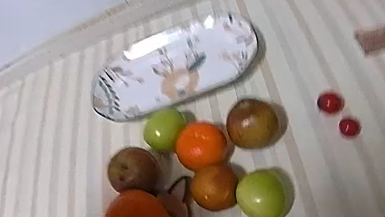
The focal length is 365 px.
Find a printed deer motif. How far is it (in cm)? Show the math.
Pixel: (177, 72)
Opposite edges: (163, 78), (204, 62)
Size in pixels = sqrt((204 - 163)^2 + (78 - 62)^2) = 44 px
Physical size ≈ 6.9 cm
Depth = focal length * physical size / size in pixels = 365 * 6.9 / 44 = 57.2 cm
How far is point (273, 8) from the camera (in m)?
0.577
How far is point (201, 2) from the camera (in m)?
0.642
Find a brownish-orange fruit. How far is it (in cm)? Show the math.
Pixel: (213, 187)
Opposite edges: (214, 164), (214, 211)
Size in pixels = 211 - 164 = 47 px
Physical size ≈ 5.3 cm
Depth = focal length * physical size / size in pixels = 365 * 5.3 / 47 = 41.2 cm
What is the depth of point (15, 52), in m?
0.677
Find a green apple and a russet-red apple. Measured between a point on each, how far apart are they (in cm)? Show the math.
Green apple: pixel (165, 129), depth ≈ 46.3 cm
Russet-red apple: pixel (254, 123), depth ≈ 43.7 cm
Offset in the image plane ≈ 10.9 cm
Depth offset = 46.3 - 43.7 = 2.6 cm
Total distance = sqrt(offset in the image plane^2 + depth offset^2) = sqrt(10.9^2 + 2.6^2) = 11.2 cm
